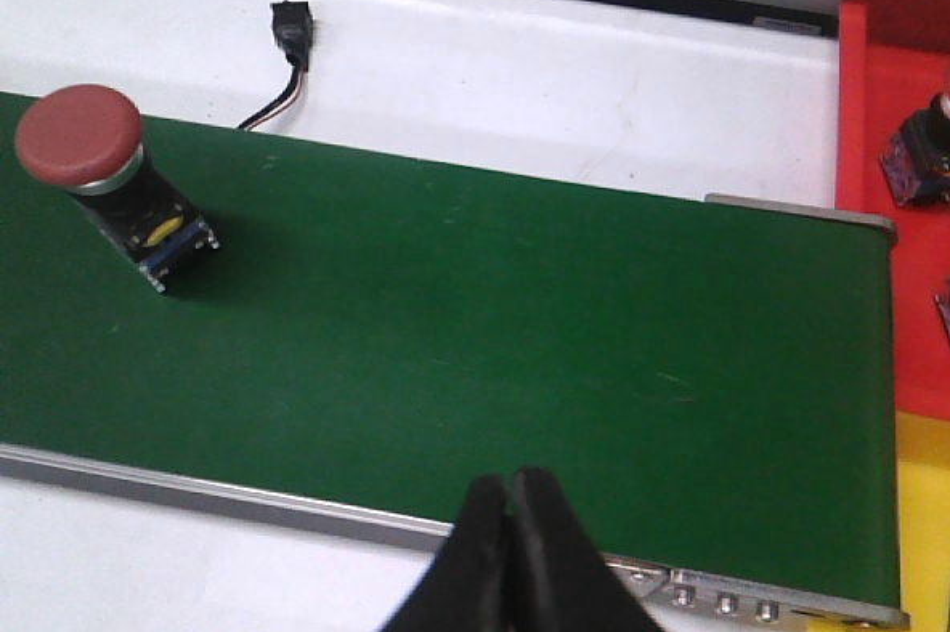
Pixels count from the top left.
how far left or right do the fingers have to go to be in line with the red tray at (x=907, y=24)
Roughly is fine.
Answer: 213 mm to the right
Is the red button at (x=81, y=133) left or right of the gripper, and by how much? Roughly is fine.
Answer: 136 mm to the left
Going by the picture from the wrist, should the gripper shift up or shift down to point at the red button at (x=81, y=133)?
Answer: Up
Along the line the hand is pointing, how far ahead of the fingertips does the red button at (x=81, y=133) lie? Roughly is fine.
Answer: 151 mm
